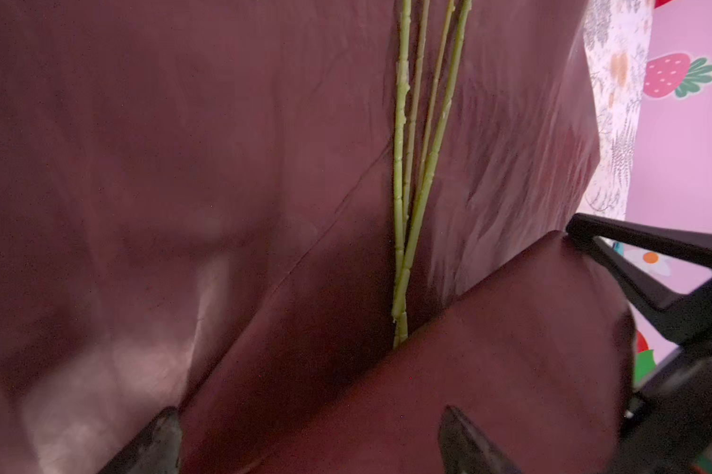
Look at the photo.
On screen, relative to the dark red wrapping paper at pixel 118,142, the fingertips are lower.
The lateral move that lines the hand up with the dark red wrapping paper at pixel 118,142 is 7.0 cm left.
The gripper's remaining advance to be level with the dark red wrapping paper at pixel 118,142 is 5.9 cm.
